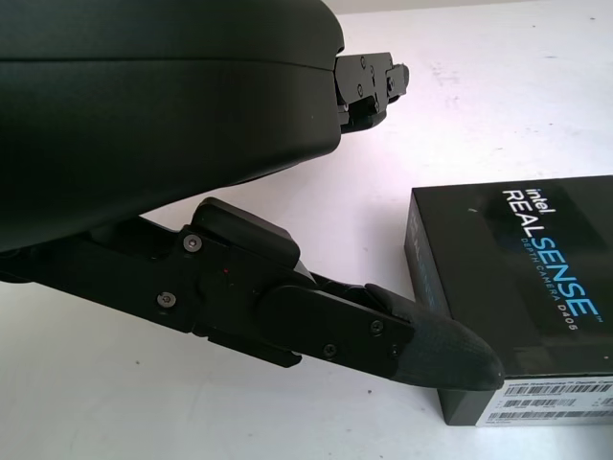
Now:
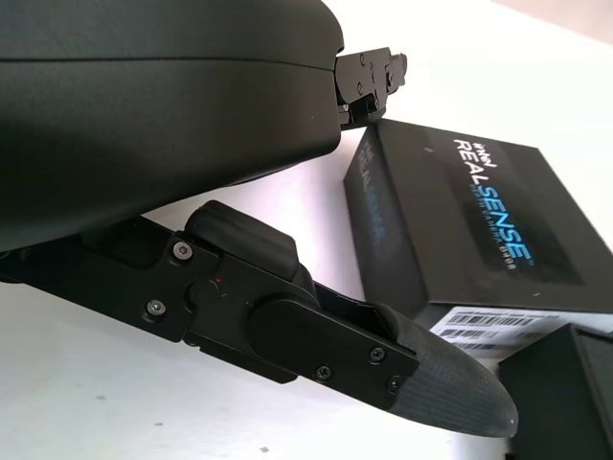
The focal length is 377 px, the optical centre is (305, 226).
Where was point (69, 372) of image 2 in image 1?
out of view
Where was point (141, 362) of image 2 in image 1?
out of view
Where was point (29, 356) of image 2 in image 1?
out of view
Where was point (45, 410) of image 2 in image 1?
out of view
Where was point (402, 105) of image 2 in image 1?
[431, 149]
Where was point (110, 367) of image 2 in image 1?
out of view
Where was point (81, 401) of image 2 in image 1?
out of view
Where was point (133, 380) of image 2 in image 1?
out of view
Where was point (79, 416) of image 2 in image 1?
out of view
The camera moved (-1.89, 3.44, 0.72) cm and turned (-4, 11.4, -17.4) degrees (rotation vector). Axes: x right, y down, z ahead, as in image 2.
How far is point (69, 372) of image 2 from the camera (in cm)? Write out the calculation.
Same point in image 1: out of view, so can't triangulate
Depth ~ 12.2 cm
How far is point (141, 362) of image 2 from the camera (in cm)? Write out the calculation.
Same point in image 1: out of view, so can't triangulate
Depth ~ 12.9 cm
